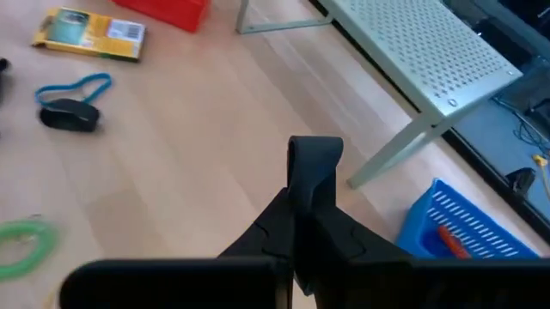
From this vantage point, how far off is the black clip at column 70, row 116? (in millimeters)
270
closer one? the point at column 174, row 193 / the point at column 264, row 125
point at column 174, row 193
What's the camera's distance to the point at column 201, row 228? (in millimeters)
271
From the point at column 465, row 51, how far is the black clip at column 70, row 116? (in millimeters)
437
Please tell me the depth of the point at column 172, row 64 as seen from the camera. (in millimeters)
372
Is the point at column 535, row 15 nearer the camera than the point at column 465, row 51, or is it the reverse?
point at column 465, row 51
